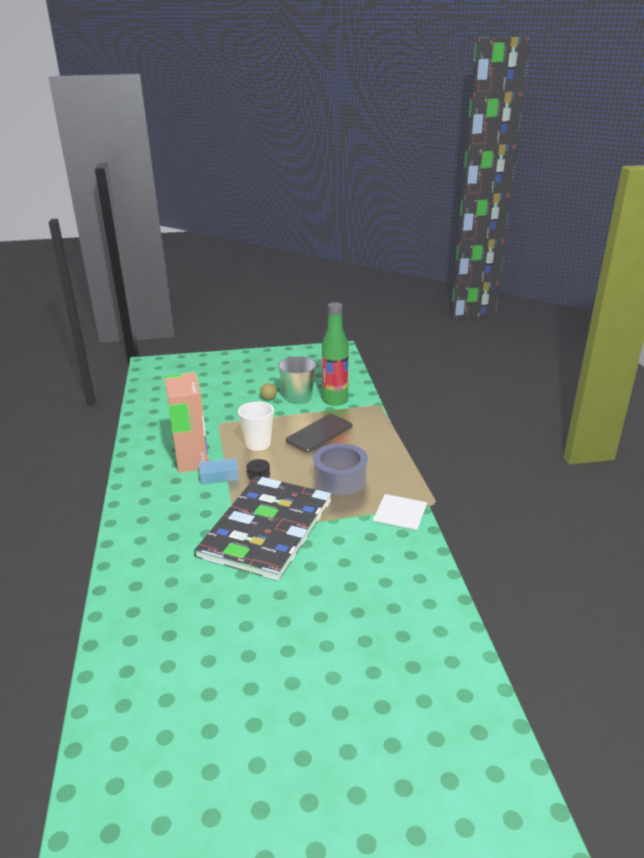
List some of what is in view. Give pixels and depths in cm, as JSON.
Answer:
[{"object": "cup", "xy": [257, 426], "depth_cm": 140.6}]

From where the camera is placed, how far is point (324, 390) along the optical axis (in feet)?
5.25

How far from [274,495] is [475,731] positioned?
21.68 inches

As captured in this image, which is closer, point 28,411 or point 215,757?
point 215,757

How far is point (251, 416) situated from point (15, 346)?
278.0cm

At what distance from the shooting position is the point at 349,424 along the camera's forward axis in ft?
4.96

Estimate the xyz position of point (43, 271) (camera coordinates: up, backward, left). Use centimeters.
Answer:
(107.9, -481.6, 190.4)

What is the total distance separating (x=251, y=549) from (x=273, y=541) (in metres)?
0.04

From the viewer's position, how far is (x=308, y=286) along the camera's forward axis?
176.79 inches

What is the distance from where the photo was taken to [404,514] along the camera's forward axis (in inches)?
49.40

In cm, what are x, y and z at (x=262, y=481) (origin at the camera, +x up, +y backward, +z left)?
(-9.8, -132.4, 11.1)

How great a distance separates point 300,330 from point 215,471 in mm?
2639

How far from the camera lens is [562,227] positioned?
3.99 meters

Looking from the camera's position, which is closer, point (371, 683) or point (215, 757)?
point (215, 757)

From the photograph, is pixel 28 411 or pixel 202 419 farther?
pixel 28 411

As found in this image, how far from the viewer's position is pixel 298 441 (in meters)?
1.46

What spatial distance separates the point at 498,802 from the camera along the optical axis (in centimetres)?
81.2

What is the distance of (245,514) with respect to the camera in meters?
1.24
